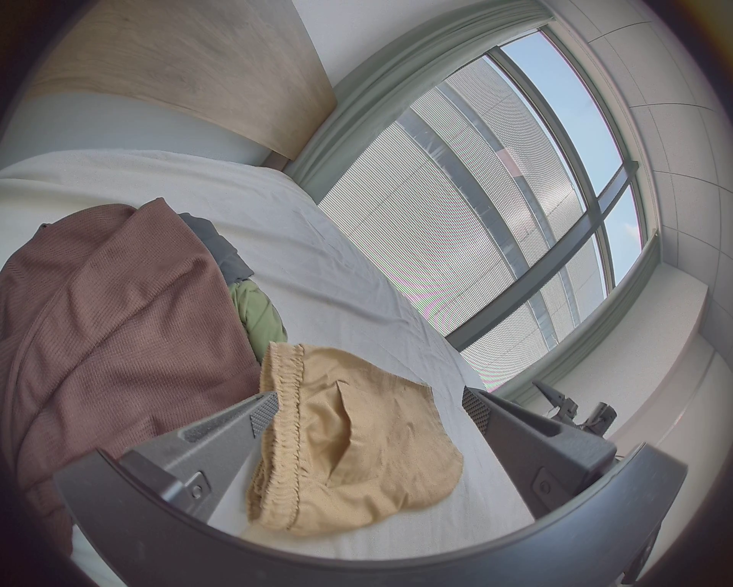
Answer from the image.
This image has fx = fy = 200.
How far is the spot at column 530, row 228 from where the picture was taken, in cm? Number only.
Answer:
108.6
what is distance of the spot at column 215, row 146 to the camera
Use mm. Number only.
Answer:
436
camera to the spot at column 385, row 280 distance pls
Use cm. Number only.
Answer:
103.2
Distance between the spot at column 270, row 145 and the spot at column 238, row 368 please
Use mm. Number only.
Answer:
879
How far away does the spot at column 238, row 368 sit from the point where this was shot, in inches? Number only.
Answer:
6.3
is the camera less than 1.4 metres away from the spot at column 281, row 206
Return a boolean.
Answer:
True
